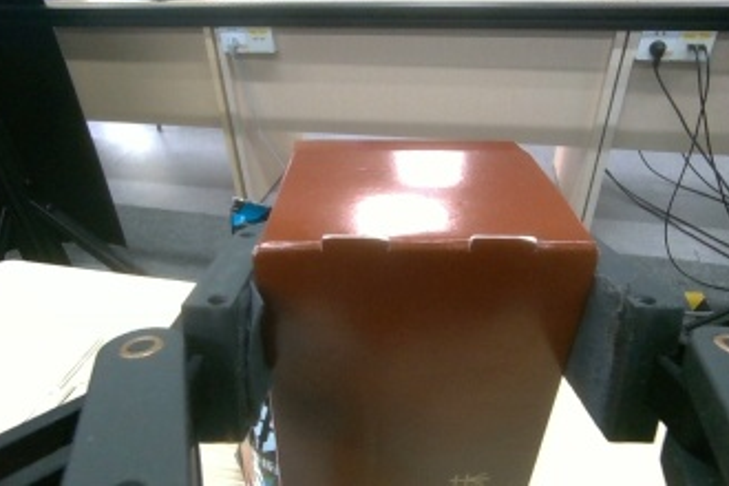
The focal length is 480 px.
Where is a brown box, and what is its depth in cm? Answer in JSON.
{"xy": [425, 259], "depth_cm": 7.6}
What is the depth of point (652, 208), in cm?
170.7
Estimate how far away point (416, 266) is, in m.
0.08
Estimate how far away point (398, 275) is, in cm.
7.7
